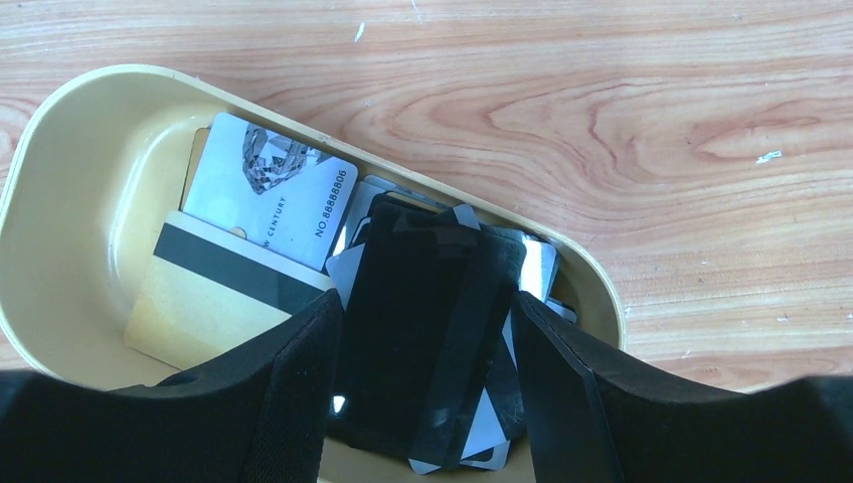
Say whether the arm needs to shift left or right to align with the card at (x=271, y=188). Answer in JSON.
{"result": "left"}
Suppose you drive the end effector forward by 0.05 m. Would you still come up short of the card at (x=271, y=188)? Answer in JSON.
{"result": false}
